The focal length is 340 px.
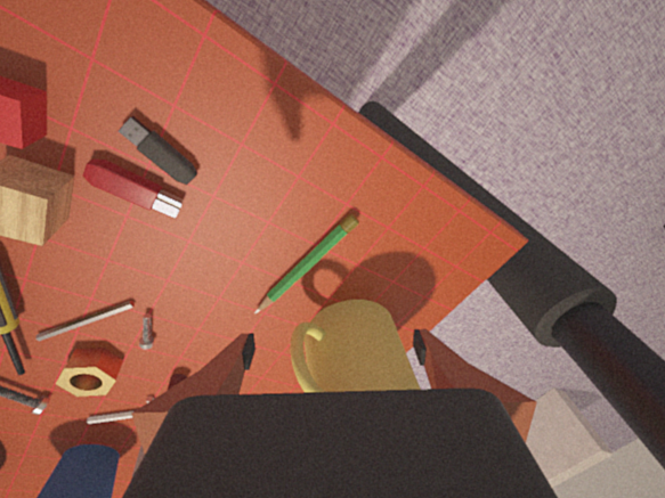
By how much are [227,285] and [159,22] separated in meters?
0.180

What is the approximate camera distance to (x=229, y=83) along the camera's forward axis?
19.4 centimetres

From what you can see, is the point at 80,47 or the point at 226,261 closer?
the point at 80,47

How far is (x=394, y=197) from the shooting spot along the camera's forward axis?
10.03 inches

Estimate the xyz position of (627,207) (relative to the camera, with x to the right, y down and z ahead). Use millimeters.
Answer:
(1297, -181, 1459)

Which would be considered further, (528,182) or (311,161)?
(528,182)

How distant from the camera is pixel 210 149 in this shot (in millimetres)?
213

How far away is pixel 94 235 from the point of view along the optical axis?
0.767ft

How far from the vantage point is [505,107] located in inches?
43.70

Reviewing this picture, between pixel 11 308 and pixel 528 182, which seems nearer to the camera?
pixel 11 308

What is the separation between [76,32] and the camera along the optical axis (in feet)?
0.558

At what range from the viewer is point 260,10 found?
0.860 metres

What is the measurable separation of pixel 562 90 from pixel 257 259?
1.296 metres

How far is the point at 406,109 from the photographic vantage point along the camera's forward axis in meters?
1.063

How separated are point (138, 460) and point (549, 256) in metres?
0.488

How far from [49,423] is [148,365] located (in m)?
0.133

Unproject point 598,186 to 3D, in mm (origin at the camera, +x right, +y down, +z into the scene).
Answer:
(1090, -258, 1364)
